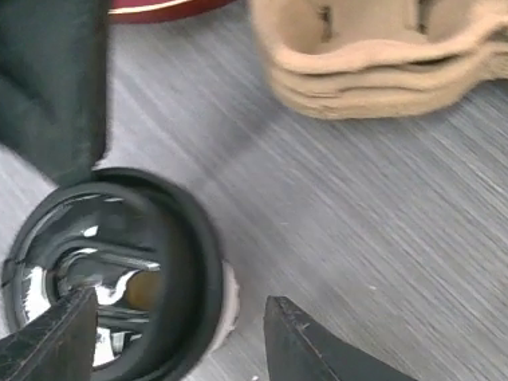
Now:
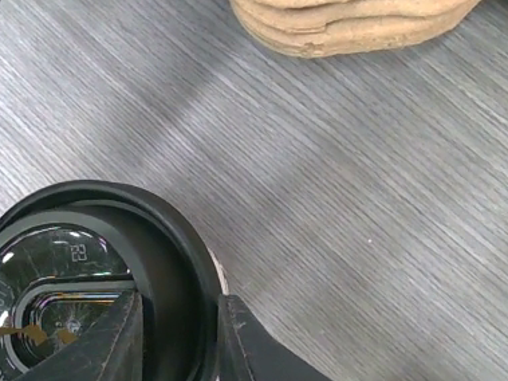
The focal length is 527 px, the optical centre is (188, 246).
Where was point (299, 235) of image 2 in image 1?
[309, 277]
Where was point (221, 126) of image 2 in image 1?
[248, 176]
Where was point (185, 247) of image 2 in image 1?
[198, 249]
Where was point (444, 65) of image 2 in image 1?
[448, 138]
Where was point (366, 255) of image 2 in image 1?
[369, 300]
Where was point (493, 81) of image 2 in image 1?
[493, 155]
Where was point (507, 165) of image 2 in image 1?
[503, 230]
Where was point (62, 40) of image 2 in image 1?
[119, 94]
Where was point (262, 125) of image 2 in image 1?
[283, 178]
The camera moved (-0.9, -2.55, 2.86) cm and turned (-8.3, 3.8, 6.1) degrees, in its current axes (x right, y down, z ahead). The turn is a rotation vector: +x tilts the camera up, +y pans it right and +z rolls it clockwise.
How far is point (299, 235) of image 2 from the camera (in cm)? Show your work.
In image 1: (309, 277)
Lens distortion: small
With the camera's turn undone = (309, 277) rotated by (8.3, -3.8, -6.1) degrees = (272, 190)
Disparity in y = 190 − 235 = -45 px
Pixels from centre = 190 − 246 = -56 px
Depth = (focal length × move down − pixels from centre × move ahead) / disparity = (527 × (-2.55) − (-56) × 2.86) / (-45) = (-1343.85 − (-160.16)) / (-45) = -1183.69 / (-45) = 26.3 cm
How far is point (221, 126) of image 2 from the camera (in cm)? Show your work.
In image 1: (248, 176)
Lens distortion: small
With the camera's turn undone = (248, 176) rotated by (8.3, -3.8, -6.1) degrees = (202, 93)
Disparity in y = 93 − 126 = -33 px
Pixels from centre = 93 − 246 = -153 px
Depth = (focal length × move down − pixels from centre × move ahead) / disparity = (527 × (-2.55) − (-153) × 2.86) / (-33) = (-1343.85 − (-437.58)) / (-33) = -906.27 / (-33) = 27.5 cm
